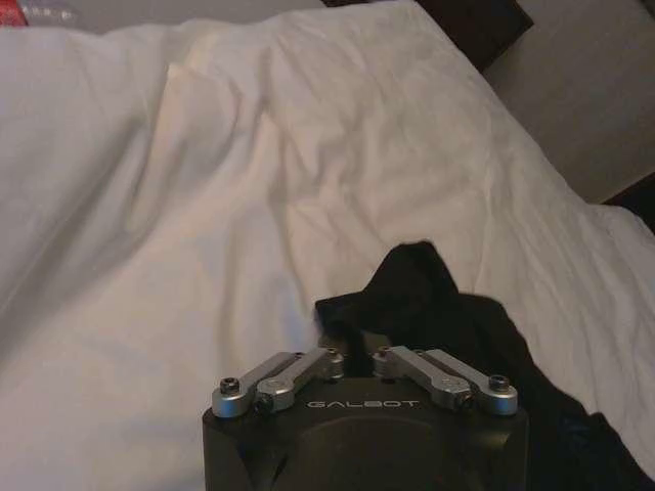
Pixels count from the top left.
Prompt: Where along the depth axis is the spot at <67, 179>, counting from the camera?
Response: 19.7 cm

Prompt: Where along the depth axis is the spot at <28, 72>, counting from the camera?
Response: 20.7 cm

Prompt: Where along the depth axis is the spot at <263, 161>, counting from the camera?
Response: 32.5 cm

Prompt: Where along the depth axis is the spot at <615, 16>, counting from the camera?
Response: 263.6 cm

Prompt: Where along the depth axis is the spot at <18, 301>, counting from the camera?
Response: 17.4 cm

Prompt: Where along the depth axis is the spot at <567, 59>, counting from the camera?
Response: 282.7 cm

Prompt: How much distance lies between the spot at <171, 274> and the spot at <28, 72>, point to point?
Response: 12.8 cm

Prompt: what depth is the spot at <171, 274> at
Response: 22.8 cm

